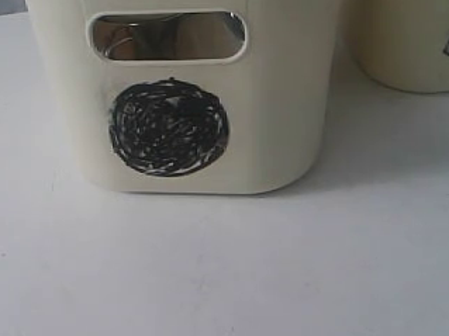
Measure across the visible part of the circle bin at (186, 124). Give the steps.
True size ≈ 15.9 cm
Opposite edges: (42, 57), (331, 57)
Size in the image = 331 - 42 = 289 px
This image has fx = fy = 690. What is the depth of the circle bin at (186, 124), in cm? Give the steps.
Depth = focal length · true size / size in the image = 690 · 15.9 / 289 = 38.0 cm
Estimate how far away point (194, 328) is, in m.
0.355
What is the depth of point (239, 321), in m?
0.356
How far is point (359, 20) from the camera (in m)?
0.505
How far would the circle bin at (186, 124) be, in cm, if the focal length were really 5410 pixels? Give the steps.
Depth = focal length · true size / size in the image = 5410 · 15.9 / 289 = 297.6 cm
